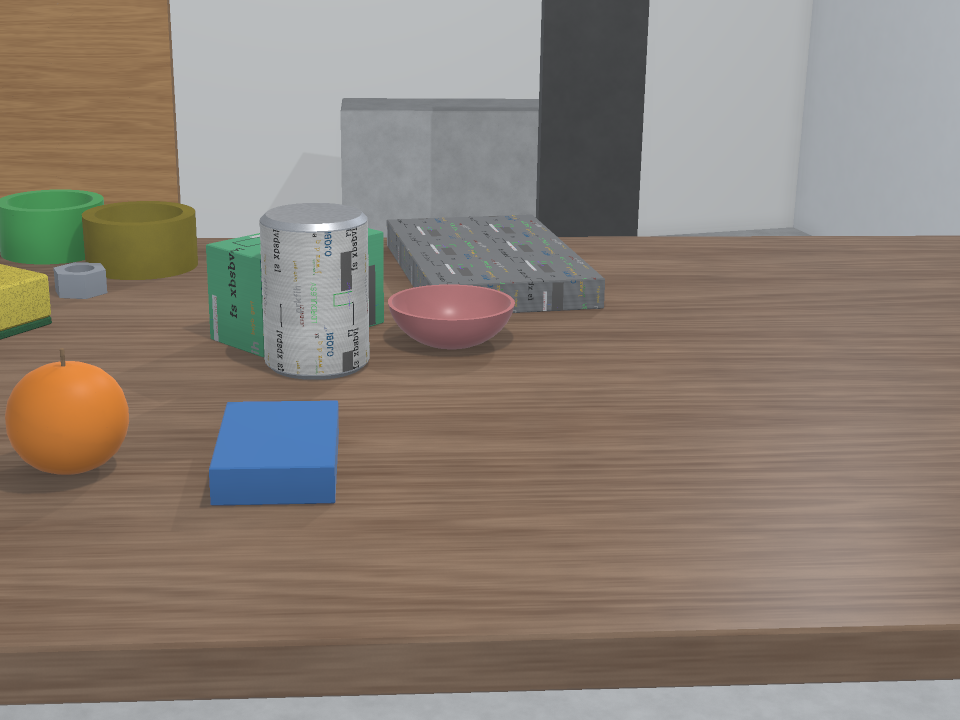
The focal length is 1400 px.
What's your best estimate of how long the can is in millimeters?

Roughly 123 millimetres.

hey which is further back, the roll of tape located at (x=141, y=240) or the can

The roll of tape.

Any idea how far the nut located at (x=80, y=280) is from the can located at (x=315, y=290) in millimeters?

Roughly 292 millimetres.

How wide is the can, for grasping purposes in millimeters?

Roughly 72 millimetres.

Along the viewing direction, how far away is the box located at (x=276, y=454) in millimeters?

Roughly 780 millimetres.

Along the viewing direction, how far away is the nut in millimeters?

Roughly 1139 millimetres.

